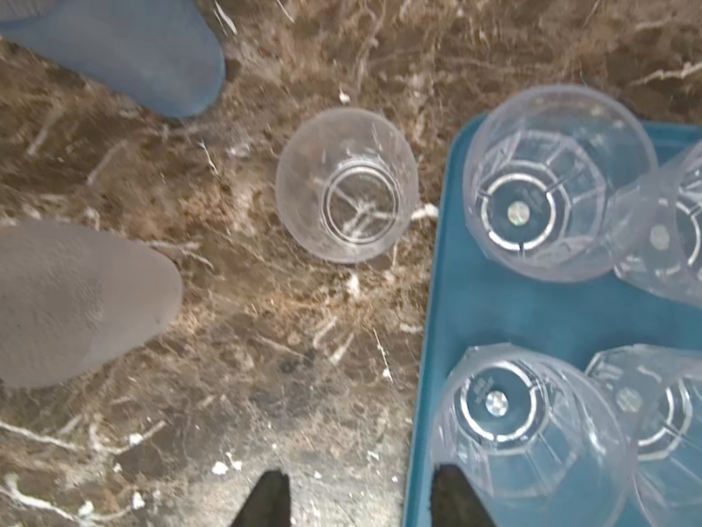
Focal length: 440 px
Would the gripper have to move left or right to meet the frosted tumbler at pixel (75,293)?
Looks like left.
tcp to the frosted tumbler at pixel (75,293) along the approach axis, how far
11.8 cm in the pointing direction.
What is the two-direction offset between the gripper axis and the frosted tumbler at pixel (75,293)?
You'd move 14.0 cm to the left and 3.0 cm down.
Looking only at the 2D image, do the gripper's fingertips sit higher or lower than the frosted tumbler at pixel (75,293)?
The gripper's fingertips are lower in the 2D image.
